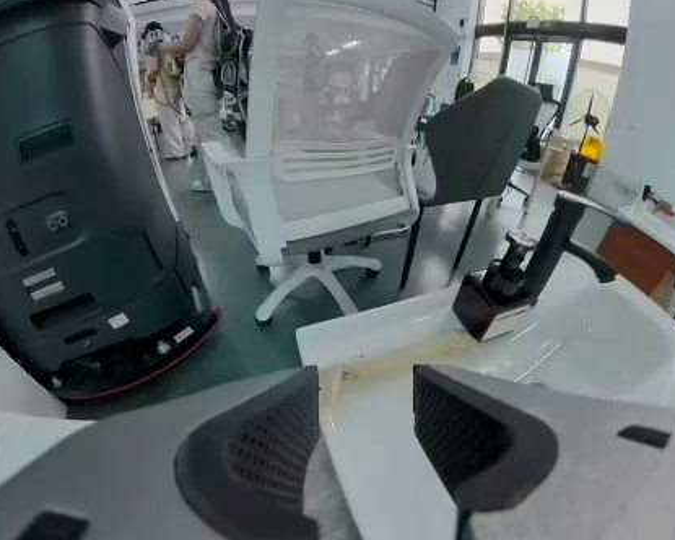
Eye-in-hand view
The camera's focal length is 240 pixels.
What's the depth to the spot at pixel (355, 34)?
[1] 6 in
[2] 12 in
[2]
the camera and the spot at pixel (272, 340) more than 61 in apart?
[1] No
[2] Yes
[1]
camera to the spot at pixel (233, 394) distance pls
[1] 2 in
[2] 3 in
[2]
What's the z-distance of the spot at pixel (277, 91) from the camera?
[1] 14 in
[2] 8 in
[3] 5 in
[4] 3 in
[1]
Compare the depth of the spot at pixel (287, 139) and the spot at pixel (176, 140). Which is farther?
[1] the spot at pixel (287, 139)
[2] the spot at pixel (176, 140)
[2]
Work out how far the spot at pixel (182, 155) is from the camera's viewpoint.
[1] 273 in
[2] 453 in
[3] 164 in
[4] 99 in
[4]
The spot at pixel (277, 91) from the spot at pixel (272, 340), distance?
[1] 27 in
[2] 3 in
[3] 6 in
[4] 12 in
[1]
